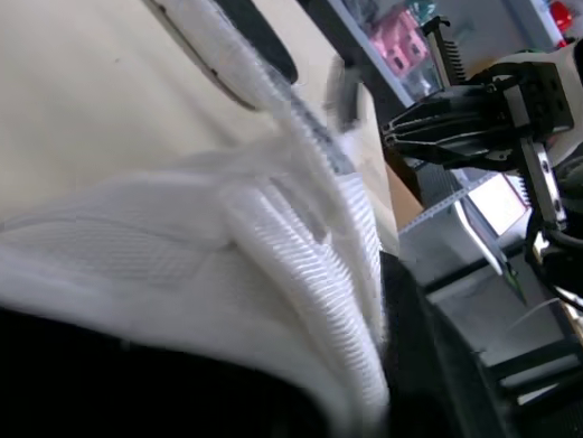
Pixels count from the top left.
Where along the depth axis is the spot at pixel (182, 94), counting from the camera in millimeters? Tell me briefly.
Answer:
About 225 mm from the camera.
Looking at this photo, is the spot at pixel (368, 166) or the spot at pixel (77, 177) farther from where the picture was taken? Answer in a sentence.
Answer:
The spot at pixel (368, 166), it's more distant.
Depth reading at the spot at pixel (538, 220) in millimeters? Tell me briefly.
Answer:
Depth: 211 mm.
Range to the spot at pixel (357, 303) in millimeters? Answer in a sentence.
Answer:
The spot at pixel (357, 303) sits about 60 mm away.
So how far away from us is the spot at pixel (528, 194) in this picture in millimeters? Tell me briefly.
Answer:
Approximately 214 mm.
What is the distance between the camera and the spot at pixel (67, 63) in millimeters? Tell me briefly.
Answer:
165 mm.
